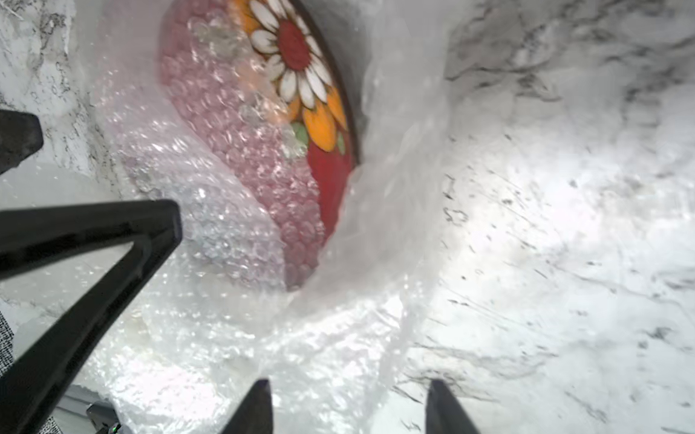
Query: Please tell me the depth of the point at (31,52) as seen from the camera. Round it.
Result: around 29 cm
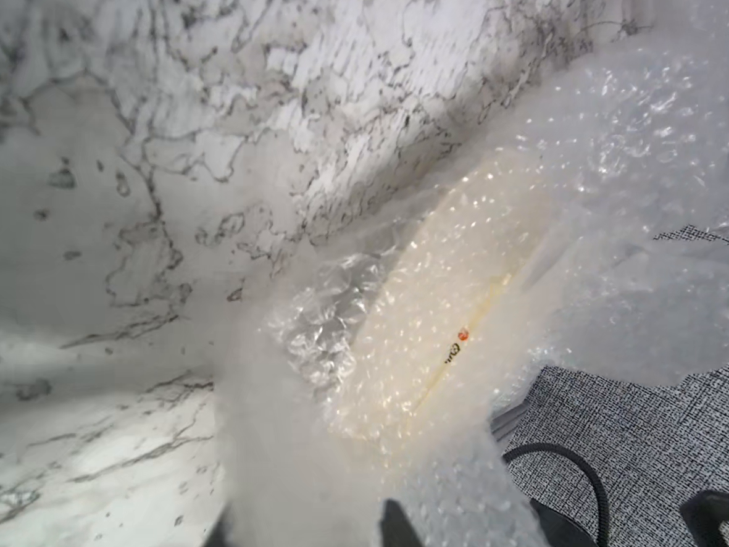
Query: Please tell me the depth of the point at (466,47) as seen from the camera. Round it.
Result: around 15 cm
